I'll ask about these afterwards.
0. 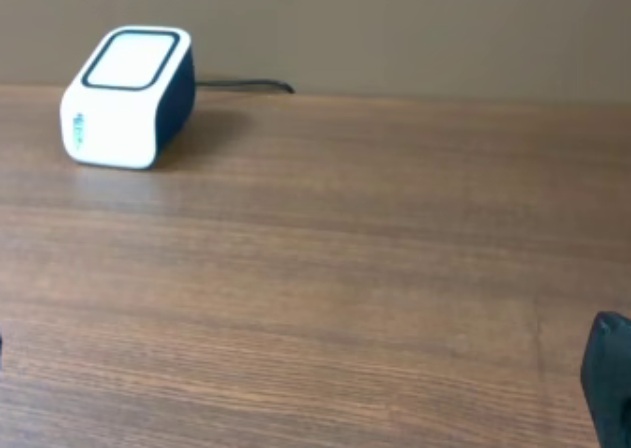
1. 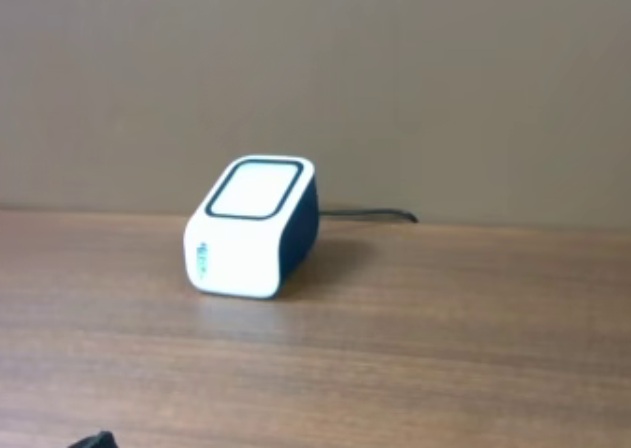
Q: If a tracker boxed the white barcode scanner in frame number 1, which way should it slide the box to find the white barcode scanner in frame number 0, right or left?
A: Left
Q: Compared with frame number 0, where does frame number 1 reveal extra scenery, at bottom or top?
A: Top
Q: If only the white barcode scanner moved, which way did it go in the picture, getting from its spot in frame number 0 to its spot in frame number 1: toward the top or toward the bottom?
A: Toward the bottom
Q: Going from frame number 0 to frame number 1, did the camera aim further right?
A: No
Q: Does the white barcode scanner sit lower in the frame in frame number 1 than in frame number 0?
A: Yes
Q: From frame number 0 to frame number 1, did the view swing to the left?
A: Yes
